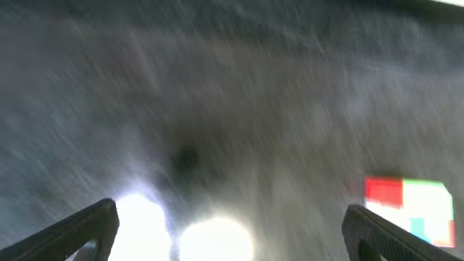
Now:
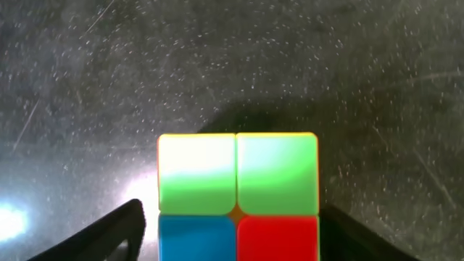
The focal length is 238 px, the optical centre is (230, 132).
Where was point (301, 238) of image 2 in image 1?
on the gripper
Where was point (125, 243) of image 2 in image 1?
on the gripper
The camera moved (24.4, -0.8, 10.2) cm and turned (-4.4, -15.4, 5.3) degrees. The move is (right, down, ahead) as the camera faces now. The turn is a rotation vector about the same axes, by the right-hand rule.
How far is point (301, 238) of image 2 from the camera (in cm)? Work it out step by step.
In image 1: it moves with the camera, so can't triangulate
Depth ≈ 7.7 cm
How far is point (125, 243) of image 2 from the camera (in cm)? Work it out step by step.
In image 1: it moves with the camera, so can't triangulate
Depth ≈ 8.1 cm
